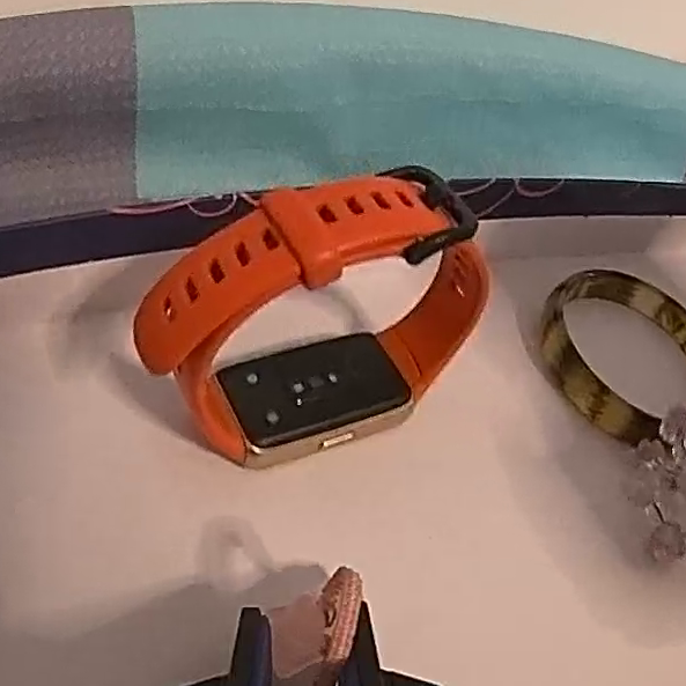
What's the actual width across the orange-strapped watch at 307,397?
Somewhere near 64 millimetres.
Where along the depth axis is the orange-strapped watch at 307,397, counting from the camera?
Close to 154 millimetres.
